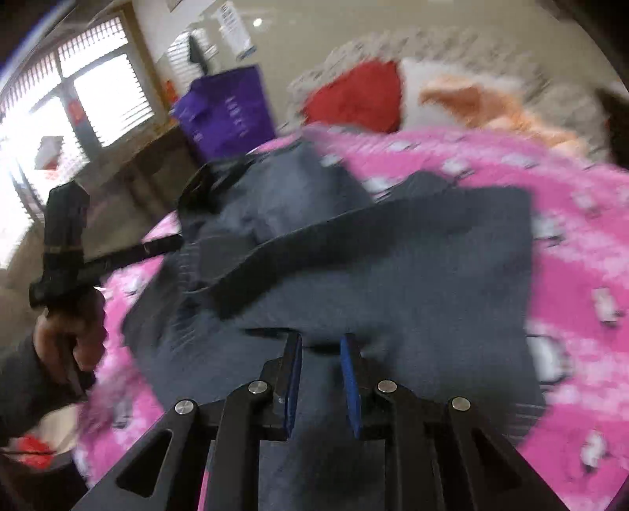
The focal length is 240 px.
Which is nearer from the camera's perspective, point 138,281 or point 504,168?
point 504,168

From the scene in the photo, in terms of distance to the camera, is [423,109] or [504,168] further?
[423,109]

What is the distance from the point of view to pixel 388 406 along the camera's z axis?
2.69 inches

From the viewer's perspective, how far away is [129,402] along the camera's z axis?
20.8cm

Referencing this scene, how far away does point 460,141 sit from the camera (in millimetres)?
303

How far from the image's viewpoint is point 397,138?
1.232 ft

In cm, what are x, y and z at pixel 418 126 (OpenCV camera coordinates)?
(30.3, -45.4, 57.6)

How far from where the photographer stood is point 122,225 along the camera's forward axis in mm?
1893

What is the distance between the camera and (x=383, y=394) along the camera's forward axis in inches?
2.84

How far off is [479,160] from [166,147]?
2.035m

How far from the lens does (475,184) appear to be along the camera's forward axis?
224 millimetres

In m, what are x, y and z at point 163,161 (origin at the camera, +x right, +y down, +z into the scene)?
(-1.197, -0.912, 1.455)

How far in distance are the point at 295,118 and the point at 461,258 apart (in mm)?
1108

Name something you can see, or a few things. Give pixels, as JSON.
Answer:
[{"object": "window", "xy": [59, 102]}]

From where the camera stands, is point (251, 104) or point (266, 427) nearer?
point (266, 427)

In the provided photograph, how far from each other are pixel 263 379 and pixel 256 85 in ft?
2.668

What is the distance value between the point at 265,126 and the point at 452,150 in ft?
1.944

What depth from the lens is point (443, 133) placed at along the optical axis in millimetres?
349
